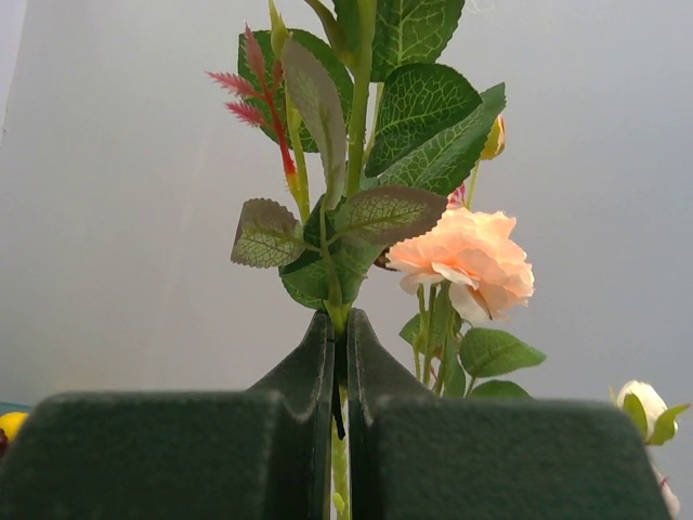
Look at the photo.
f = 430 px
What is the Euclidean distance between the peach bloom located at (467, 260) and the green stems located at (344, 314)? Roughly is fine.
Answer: about 10cm
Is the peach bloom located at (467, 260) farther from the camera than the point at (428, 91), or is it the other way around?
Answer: the peach bloom located at (467, 260)
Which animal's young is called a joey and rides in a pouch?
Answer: A kangaroo's young is called a joey, as are those of other marsupials.
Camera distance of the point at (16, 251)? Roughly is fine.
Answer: about 72cm
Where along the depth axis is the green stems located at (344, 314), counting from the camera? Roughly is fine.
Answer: about 13cm
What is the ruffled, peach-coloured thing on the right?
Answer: It is a flower, possibly an artificial one.
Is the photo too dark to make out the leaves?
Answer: No, the light is good enough to see the leaves and even their veins clearly.
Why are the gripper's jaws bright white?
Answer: They aren't white; the gripper's jaws are dark grey or black.
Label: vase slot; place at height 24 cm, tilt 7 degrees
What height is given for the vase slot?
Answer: The height given for the vase slot is 24 cm.
